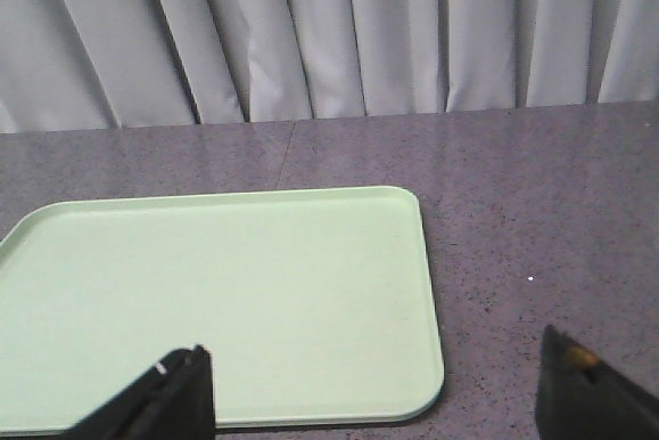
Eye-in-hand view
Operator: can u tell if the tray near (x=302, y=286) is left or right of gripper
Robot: Left.
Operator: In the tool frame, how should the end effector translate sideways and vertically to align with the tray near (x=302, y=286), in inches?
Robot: Left 2.0 in, down 5.0 in.
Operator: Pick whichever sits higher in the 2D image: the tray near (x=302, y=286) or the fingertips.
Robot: The tray near (x=302, y=286).
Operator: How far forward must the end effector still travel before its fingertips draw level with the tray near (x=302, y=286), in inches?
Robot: Around 11.9 in.
